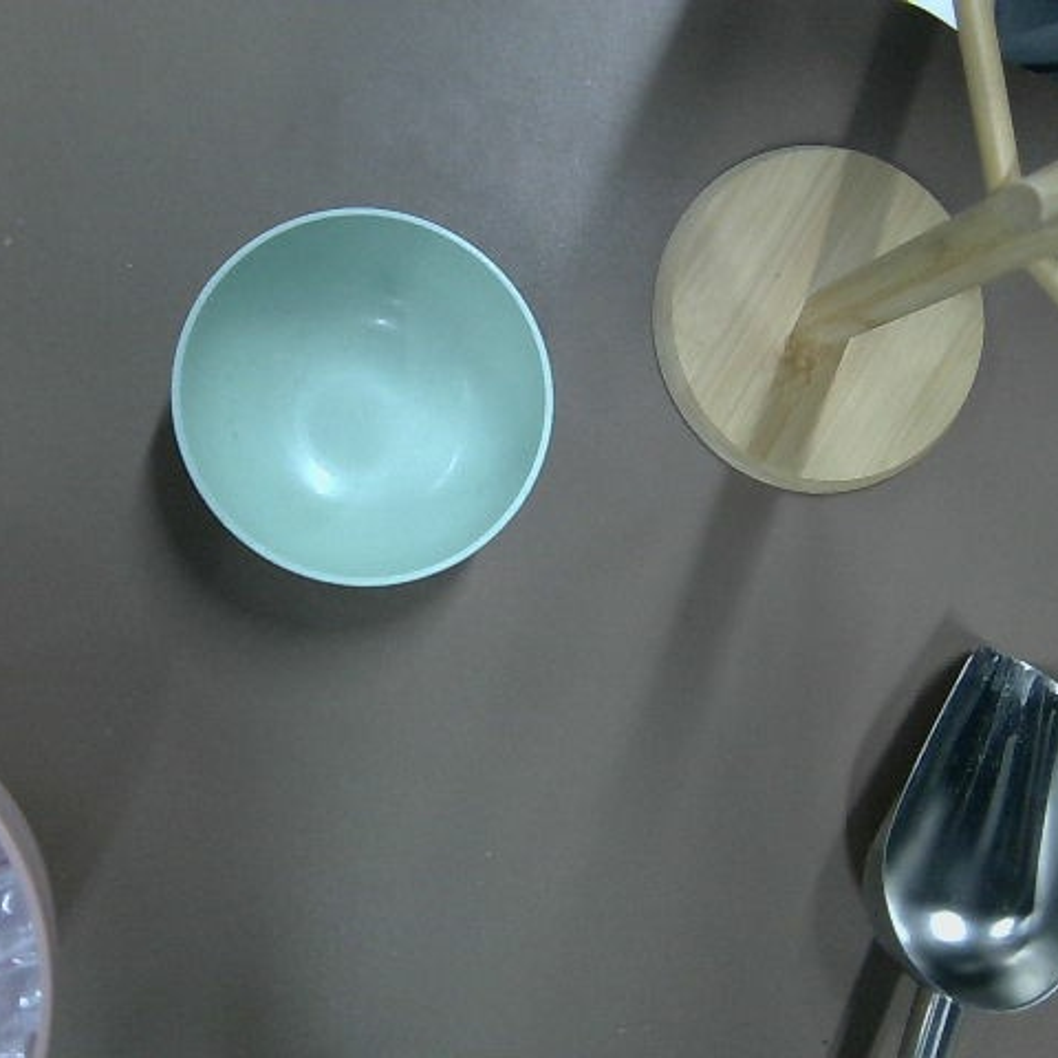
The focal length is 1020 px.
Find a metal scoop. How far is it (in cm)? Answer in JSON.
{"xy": [977, 882], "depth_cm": 42.6}
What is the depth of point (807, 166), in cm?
43.8
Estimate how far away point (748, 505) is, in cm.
44.0
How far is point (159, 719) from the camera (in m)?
0.400
